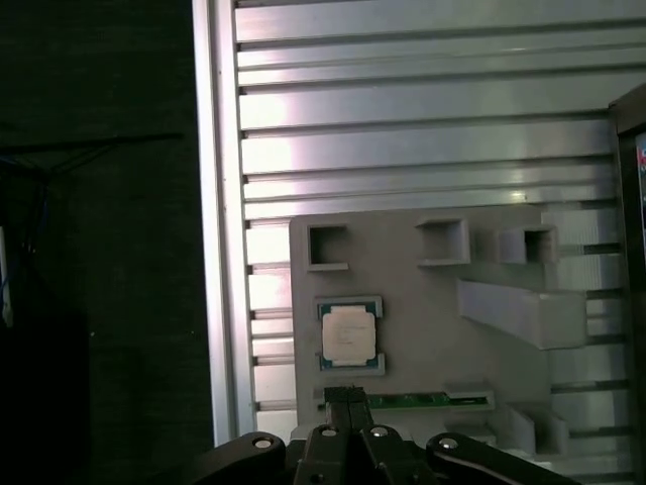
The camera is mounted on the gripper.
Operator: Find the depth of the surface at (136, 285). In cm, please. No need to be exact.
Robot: Depth: 120 centimeters.
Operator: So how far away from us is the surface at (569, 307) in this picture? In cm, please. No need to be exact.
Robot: About 20 centimeters.
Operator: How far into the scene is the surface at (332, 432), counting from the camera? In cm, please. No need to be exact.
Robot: Roughly 11 centimeters.
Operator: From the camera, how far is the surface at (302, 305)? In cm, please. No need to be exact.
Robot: The surface at (302, 305) sits about 34 centimeters away.
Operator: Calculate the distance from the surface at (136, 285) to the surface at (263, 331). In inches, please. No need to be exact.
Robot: approx 39 inches
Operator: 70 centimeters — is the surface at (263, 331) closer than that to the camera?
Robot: Yes.
